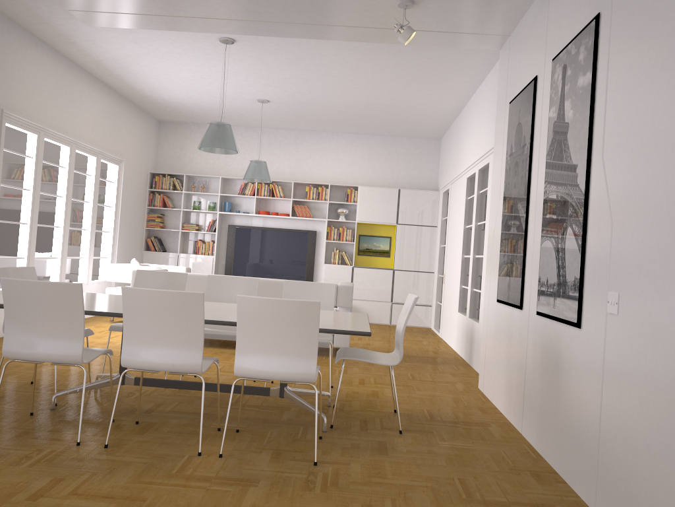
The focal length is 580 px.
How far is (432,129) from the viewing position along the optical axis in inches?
401

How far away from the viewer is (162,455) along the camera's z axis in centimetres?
328

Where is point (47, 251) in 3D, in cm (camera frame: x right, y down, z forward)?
(-374, 14, 753)

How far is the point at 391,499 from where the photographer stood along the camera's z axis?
2.90 metres

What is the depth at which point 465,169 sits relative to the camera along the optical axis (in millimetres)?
8026

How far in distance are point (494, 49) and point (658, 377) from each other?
4168mm

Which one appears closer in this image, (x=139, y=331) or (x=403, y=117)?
(x=139, y=331)

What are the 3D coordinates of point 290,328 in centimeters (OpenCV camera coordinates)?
(-27, 49, 330)

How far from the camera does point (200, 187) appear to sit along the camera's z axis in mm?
11037

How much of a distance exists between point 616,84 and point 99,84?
24.8ft

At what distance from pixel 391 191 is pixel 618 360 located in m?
7.99

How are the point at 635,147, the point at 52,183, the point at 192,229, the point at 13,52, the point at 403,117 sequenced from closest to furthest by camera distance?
1. the point at 635,147
2. the point at 13,52
3. the point at 52,183
4. the point at 403,117
5. the point at 192,229

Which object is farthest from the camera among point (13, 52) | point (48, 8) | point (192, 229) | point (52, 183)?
point (192, 229)

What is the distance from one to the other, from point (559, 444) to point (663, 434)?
1187 millimetres

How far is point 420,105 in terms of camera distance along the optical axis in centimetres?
873

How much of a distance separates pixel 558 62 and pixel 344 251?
704 cm

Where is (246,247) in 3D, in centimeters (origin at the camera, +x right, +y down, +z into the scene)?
(-170, 11, 1090)

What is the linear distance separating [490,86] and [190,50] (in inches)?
142

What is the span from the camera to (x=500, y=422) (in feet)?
14.7

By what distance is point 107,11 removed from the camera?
18.1ft

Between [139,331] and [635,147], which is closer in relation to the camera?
[635,147]

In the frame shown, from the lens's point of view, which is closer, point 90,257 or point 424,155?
point 90,257

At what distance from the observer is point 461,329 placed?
25.0ft
